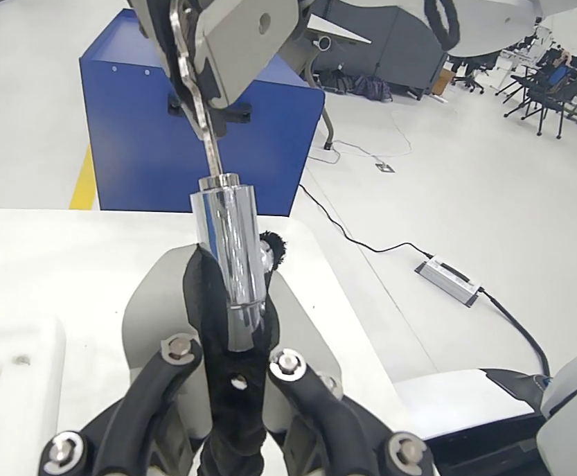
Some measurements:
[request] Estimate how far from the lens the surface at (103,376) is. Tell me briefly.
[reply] The estimated depth of the surface at (103,376) from the camera is 0.324 metres.
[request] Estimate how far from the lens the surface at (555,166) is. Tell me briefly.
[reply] The estimated depth of the surface at (555,166) from the camera is 3.948 metres.
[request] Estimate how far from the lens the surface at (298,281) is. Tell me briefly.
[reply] The estimated depth of the surface at (298,281) from the camera is 0.538 metres.
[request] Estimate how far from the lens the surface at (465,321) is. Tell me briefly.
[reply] The estimated depth of the surface at (465,321) from the camera is 1.557 metres.
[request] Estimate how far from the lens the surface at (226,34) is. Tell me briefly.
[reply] The estimated depth of the surface at (226,34) from the camera is 0.095 metres.
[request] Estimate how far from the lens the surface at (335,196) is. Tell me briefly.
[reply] The estimated depth of the surface at (335,196) from the camera is 2.226 metres.
